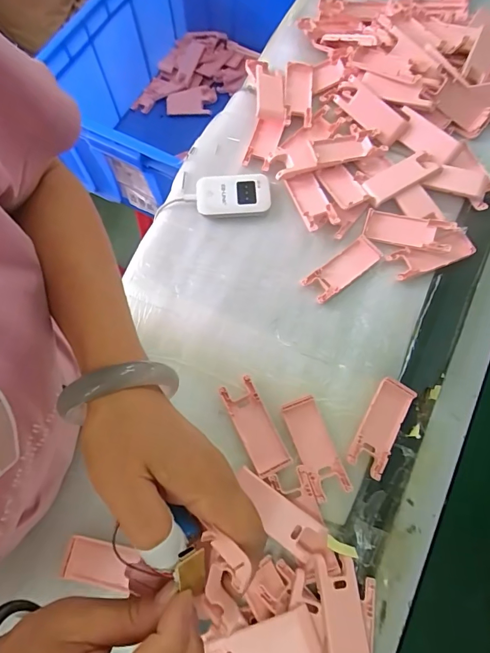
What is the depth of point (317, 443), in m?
0.43
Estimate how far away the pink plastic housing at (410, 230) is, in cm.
50.8
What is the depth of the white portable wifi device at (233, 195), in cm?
53.8
